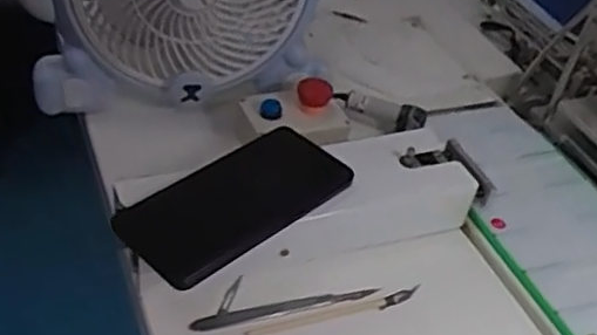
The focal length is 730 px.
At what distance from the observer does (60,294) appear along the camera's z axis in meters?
1.562

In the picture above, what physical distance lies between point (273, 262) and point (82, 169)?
1.051 metres

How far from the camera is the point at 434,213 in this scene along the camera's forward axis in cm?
55.3

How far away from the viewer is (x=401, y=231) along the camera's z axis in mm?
550

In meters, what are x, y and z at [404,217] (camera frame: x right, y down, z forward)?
(0.077, 0.037, 0.546)

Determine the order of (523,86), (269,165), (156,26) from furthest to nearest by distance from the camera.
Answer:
(523,86) > (156,26) > (269,165)

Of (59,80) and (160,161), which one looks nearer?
(59,80)

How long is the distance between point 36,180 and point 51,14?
39.13 inches

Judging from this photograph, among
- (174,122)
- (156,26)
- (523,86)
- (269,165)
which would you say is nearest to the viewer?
(269,165)

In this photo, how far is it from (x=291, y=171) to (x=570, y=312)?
0.702ft

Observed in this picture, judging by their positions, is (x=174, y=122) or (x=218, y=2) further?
(x=174, y=122)

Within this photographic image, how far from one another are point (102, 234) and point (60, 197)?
0.118m

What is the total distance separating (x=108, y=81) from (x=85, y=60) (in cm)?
2.5

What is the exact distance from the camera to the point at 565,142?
2.265 ft

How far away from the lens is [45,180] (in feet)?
4.892

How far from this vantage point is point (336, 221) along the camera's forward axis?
52.0 centimetres

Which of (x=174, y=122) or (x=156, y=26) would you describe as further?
(x=174, y=122)

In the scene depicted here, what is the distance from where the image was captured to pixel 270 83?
646 mm

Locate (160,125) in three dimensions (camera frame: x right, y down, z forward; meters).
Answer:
(-0.123, -0.037, 0.647)

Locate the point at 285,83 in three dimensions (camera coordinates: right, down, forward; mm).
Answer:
(-12, -73, 645)

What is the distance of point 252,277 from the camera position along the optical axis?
1.656 ft

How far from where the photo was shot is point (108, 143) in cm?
65.4

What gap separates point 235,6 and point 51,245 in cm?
108.8
